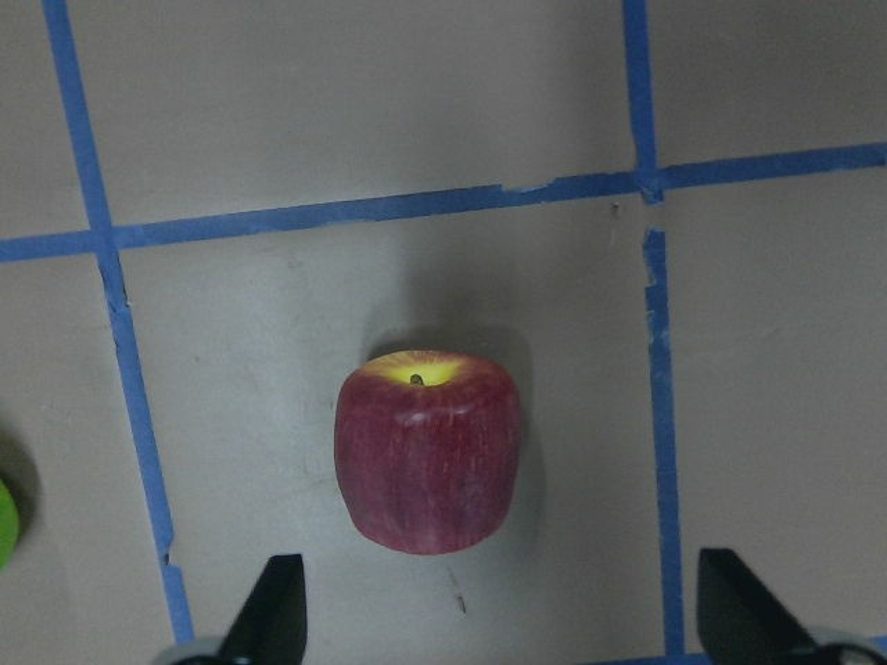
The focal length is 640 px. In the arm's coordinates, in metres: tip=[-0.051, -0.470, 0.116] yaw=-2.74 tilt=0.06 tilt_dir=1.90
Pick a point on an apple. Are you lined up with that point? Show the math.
Apple: at (426, 446)
Spot straight below the gripper: (483, 458)
Gap right in the picture: about -0.020 m
Gap up in the picture: about 0.007 m
Picture right, in the arm's axes = (cos(yaw), sin(yaw)) = (cos(-2.74), sin(-2.74)) = (-0.920, -0.391)
Picture up, in the arm's axes = (-sin(yaw), cos(yaw)) = (0.391, -0.920)
Move = gap right * picture right + gap up * picture up = -0.020 * (-0.920, -0.391) + 0.007 * (0.391, -0.920) = (0.021, 0.001) m
Target = tip + move = (-0.051, -0.470) + (0.021, 0.001) = (-0.030, -0.469) m
Distance to move = sqrt(0.021^2 + 0.001^2) = 0.021 m
Lined up (within 0.02 m)? 0.021 >= 0.02, so no
